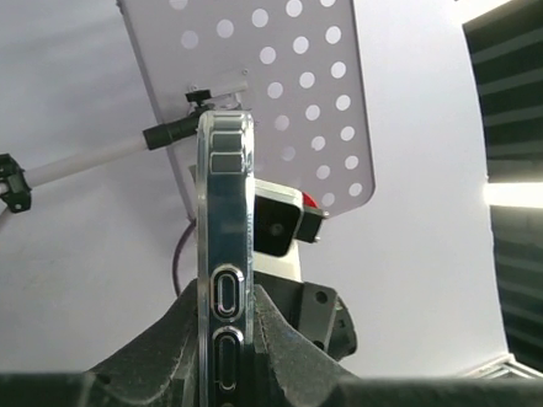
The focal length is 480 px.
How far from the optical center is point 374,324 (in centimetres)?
84.9

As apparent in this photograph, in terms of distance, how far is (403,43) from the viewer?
0.790 metres

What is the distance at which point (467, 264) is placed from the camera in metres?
0.882

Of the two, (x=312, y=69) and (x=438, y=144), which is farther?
(x=438, y=144)

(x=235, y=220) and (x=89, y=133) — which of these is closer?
(x=235, y=220)

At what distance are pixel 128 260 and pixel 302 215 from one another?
482mm

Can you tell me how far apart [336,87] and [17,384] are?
636 mm

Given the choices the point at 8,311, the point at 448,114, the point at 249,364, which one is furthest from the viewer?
the point at 448,114

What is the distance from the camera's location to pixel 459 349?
90.4 cm

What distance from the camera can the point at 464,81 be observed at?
0.825 m

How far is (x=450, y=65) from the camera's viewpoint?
814mm

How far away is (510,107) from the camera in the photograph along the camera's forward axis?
2.450m

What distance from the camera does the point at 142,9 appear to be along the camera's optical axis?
527 millimetres

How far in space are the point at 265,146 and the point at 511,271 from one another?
110.23 inches

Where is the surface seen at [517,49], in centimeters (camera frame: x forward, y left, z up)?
(230.3, -110.9, 69.2)

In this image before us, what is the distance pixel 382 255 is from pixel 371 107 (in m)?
0.246

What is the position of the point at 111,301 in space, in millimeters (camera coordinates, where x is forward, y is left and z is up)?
(718, 246, -151)

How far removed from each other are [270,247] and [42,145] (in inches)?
19.93

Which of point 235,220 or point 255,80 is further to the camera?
point 255,80

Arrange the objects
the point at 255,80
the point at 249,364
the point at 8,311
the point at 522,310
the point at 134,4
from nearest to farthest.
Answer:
1. the point at 249,364
2. the point at 134,4
3. the point at 255,80
4. the point at 8,311
5. the point at 522,310

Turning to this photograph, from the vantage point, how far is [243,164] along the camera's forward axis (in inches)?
3.63

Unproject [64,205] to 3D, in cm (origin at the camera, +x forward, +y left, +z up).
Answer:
(68.6, 30.3, -0.3)

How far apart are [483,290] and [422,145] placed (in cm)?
29.9
